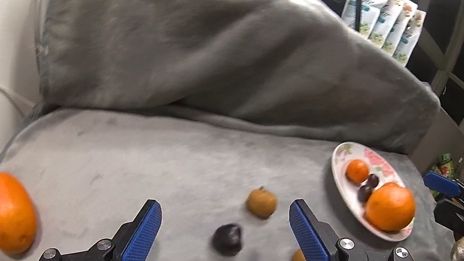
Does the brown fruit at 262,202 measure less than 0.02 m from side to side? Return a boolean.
False
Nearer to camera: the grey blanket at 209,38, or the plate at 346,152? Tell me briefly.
The grey blanket, I think.
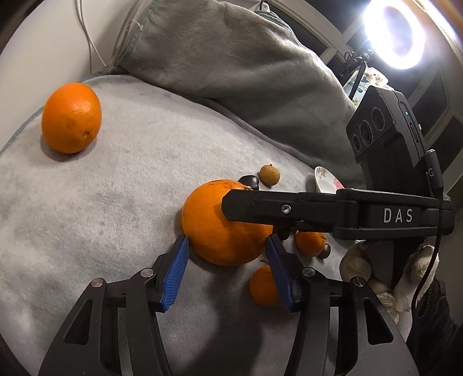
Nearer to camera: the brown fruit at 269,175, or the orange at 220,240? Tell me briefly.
The orange, I think.
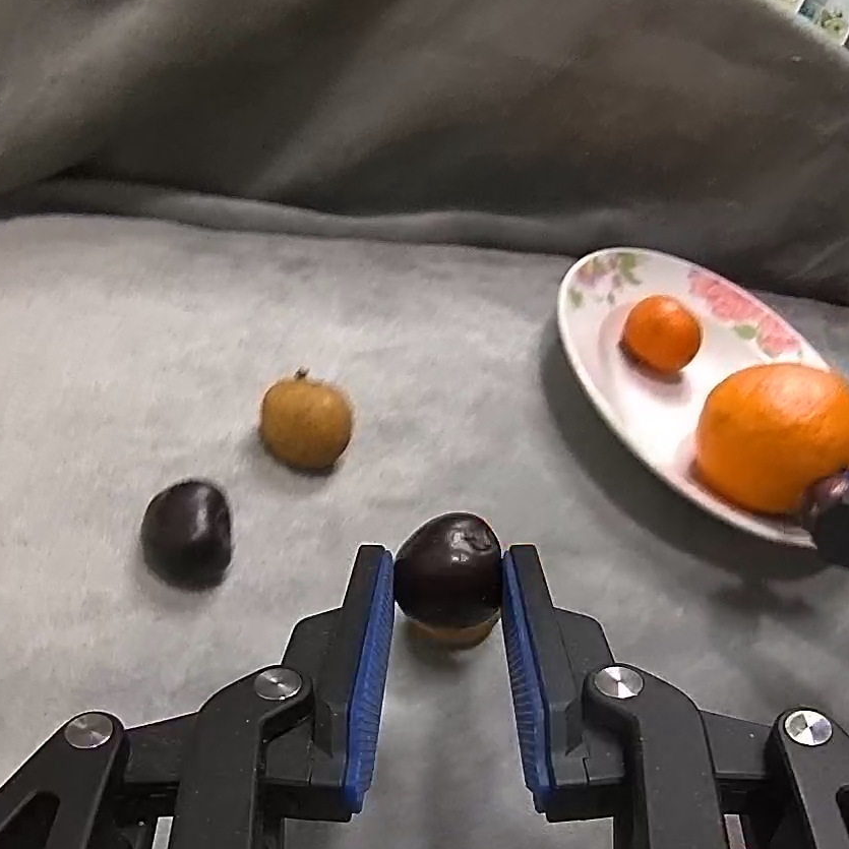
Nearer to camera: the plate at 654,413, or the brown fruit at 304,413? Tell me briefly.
The brown fruit, I think.
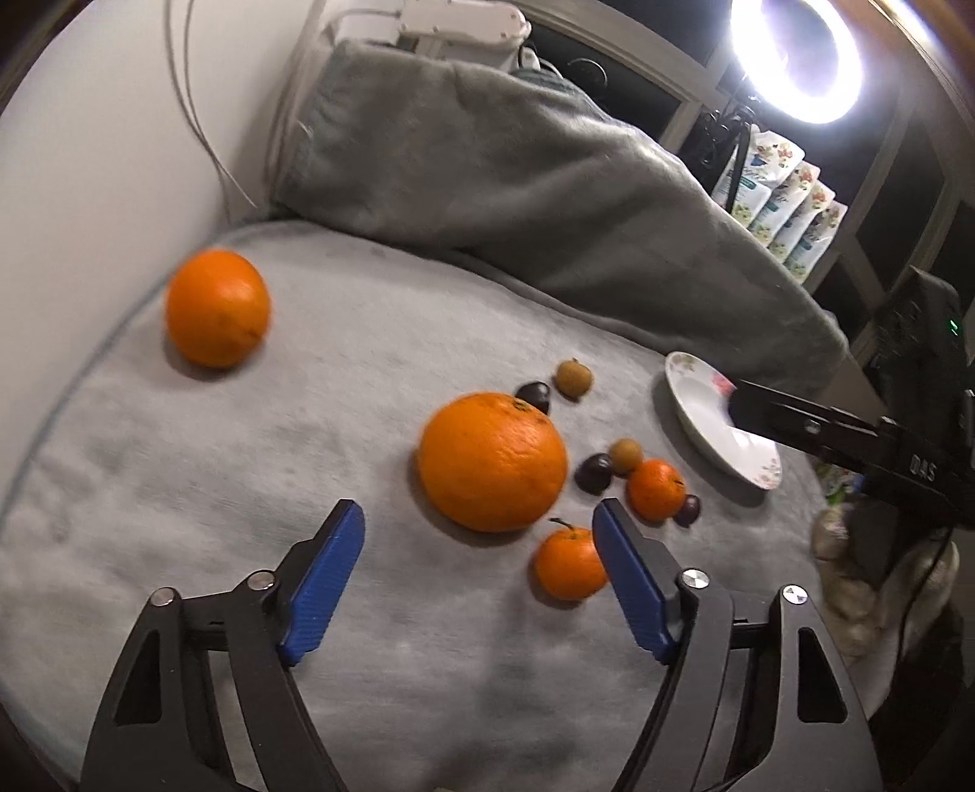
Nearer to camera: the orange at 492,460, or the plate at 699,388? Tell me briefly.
The orange, I think.
